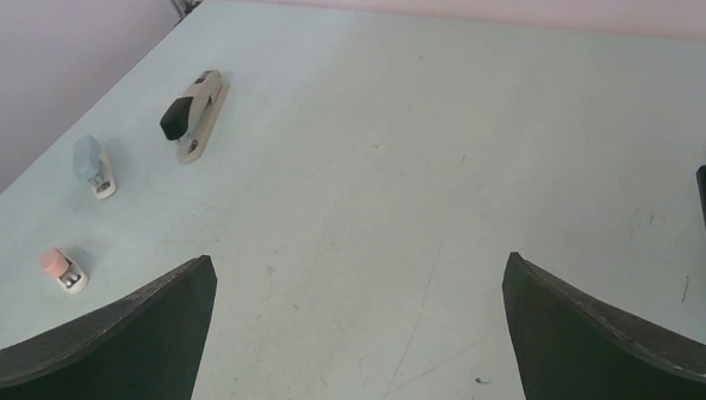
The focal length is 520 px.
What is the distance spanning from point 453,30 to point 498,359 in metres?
0.46

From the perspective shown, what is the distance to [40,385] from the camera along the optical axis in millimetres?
69

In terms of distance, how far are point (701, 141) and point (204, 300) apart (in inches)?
20.16

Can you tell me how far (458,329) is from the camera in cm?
43.6

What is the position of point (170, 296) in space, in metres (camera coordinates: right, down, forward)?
(-0.040, 0.021, 0.115)

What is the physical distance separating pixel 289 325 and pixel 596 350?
421mm

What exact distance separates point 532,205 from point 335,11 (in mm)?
483

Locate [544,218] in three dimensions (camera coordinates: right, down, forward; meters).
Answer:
(0.180, 0.017, 0.480)

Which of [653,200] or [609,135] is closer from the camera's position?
[653,200]

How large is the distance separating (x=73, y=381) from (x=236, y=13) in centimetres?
91.0

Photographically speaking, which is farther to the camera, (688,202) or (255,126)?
(255,126)

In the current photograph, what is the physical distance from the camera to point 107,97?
855 millimetres

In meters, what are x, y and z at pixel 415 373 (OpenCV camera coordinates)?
(0.052, 0.143, 0.424)

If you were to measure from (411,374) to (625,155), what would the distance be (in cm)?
29.6

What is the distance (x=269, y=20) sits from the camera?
853 mm

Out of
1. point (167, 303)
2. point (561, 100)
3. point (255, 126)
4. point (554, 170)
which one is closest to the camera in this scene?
point (167, 303)

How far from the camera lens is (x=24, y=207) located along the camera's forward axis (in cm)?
73.1

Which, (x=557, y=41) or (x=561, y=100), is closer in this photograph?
(x=561, y=100)

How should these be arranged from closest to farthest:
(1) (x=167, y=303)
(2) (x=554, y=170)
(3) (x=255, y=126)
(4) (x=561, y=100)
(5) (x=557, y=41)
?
(1) (x=167, y=303) < (2) (x=554, y=170) < (4) (x=561, y=100) < (5) (x=557, y=41) < (3) (x=255, y=126)

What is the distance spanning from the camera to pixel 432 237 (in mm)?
502

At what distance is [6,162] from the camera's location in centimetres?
83.9

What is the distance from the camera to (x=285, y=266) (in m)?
0.53

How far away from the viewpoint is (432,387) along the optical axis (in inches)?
16.25
